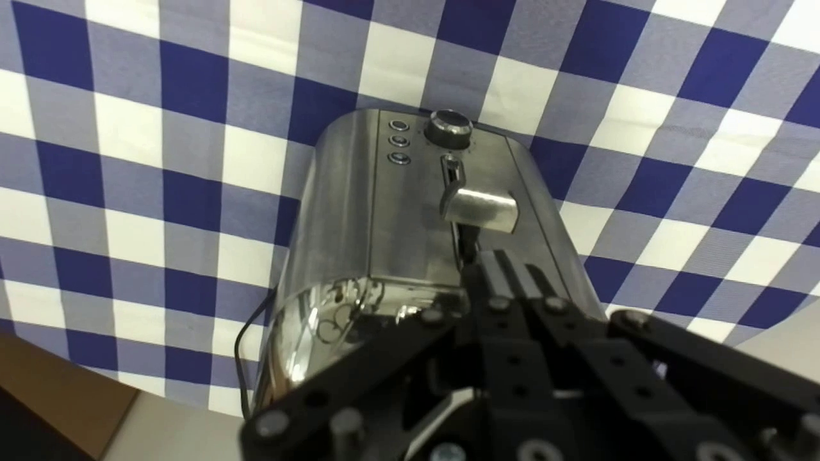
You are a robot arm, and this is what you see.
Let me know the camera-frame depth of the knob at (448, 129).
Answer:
10.6 inches
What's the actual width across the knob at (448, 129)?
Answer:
1.0 inches
